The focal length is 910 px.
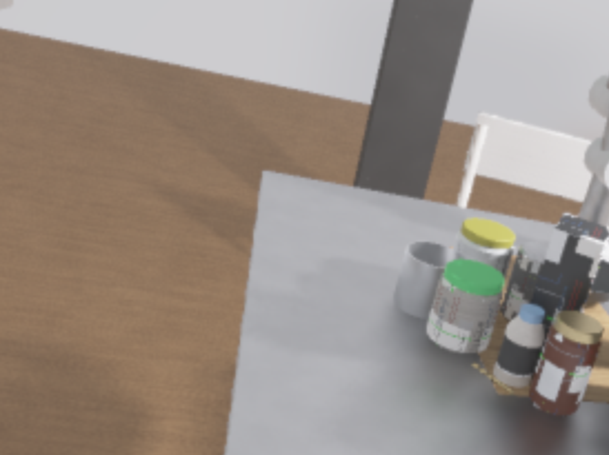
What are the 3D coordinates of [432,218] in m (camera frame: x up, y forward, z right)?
(0.016, 1.632, 0.229)

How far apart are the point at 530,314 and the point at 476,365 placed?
0.345 feet

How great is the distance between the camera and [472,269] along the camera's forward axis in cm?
118.4

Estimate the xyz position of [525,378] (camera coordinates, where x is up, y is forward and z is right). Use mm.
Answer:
(-192, 1127, 279)

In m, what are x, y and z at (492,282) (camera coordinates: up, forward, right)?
(-0.071, 1.157, 0.241)

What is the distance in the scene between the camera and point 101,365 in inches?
102.42

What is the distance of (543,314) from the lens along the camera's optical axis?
1.107m

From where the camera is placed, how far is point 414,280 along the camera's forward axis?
1248 mm

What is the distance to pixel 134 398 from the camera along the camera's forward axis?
2.481 m

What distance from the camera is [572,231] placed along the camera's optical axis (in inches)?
43.15

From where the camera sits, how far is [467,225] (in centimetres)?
130.7

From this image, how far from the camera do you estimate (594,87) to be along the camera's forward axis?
1544 millimetres

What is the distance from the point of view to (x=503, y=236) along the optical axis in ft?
4.242
